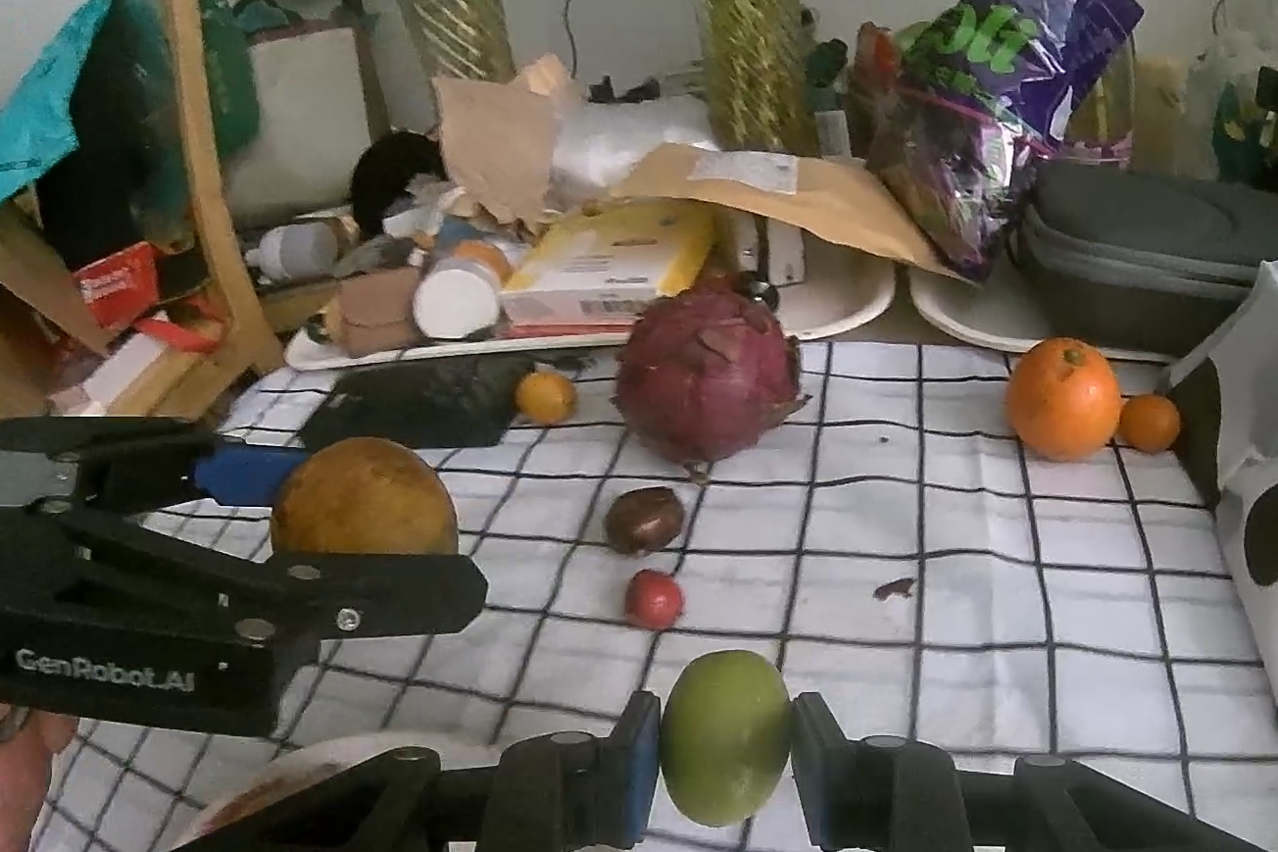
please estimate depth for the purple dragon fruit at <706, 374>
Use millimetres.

The z-distance from the camera to the purple dragon fruit at <706, 374> is 286 mm.

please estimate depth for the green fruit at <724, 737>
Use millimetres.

The z-distance from the camera to the green fruit at <724, 737> is 136 mm.

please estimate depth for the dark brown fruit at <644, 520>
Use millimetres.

The z-distance from the camera to the dark brown fruit at <644, 520> is 283 mm.

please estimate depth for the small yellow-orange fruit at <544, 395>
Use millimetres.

The z-distance from the camera to the small yellow-orange fruit at <544, 395> is 359 mm.

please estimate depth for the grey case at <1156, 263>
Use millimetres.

The z-distance from the camera to the grey case at <1156, 263> is 280 mm.

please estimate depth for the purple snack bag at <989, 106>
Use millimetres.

The z-distance from the camera to the purple snack bag at <989, 106> is 331 mm.

